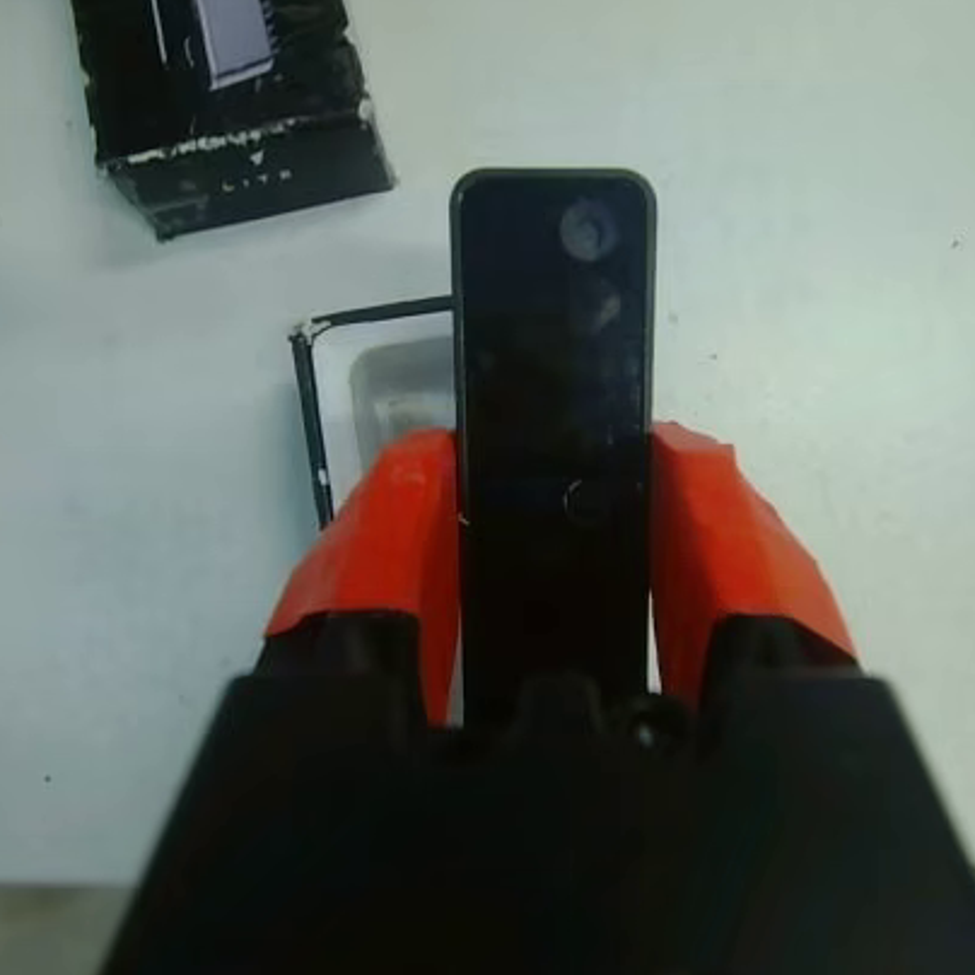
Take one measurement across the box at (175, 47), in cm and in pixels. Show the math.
Physical size ~ 5.5 cm
Endpoints: (83, 68), (342, 10)
Size in pixels = sqrt((342 - 83)**2 + (68 - 10)**2) = 265 px
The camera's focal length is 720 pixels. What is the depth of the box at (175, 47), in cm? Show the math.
Depth = focal length * physical size / size in pixels = 720 * 5.5 / 265 = 14.9 cm
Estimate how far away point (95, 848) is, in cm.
14.6
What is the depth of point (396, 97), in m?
0.18
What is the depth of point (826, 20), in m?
0.19
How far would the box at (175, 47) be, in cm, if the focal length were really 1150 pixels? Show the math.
Depth = focal length * physical size / size in pixels = 1150 * 5.5 / 265 = 23.9 cm
